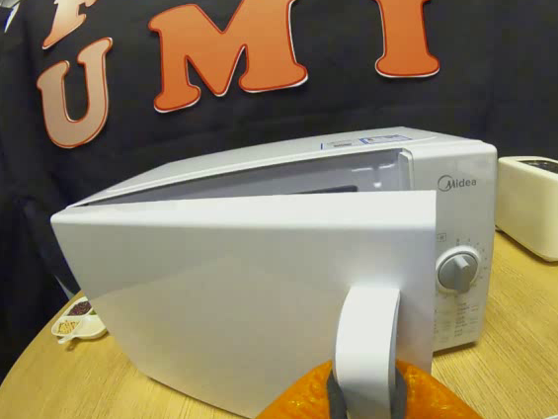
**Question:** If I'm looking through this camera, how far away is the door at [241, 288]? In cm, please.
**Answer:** 16.7 centimetres

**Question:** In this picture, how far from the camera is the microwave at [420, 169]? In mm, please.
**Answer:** 229 millimetres

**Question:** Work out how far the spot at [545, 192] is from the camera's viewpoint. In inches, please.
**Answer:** 14.4 inches

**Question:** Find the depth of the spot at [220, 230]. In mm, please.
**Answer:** 156 millimetres

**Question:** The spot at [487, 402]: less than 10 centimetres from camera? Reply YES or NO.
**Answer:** NO

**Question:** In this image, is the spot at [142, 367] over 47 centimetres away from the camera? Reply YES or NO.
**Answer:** NO

